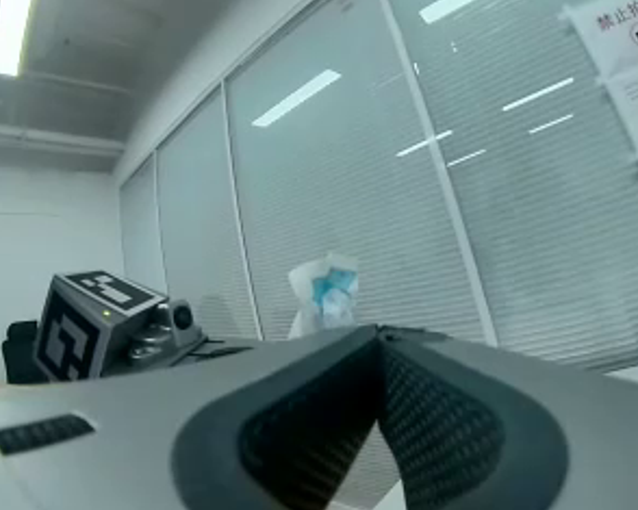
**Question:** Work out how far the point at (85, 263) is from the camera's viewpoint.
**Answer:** 9.9 ft

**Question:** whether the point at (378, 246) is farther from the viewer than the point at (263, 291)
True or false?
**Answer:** False

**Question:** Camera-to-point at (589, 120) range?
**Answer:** 2.0 ft

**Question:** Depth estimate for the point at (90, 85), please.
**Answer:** 8.6 ft

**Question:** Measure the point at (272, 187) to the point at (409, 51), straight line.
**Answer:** 2.8 ft

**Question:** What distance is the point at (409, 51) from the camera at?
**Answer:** 3.1 ft

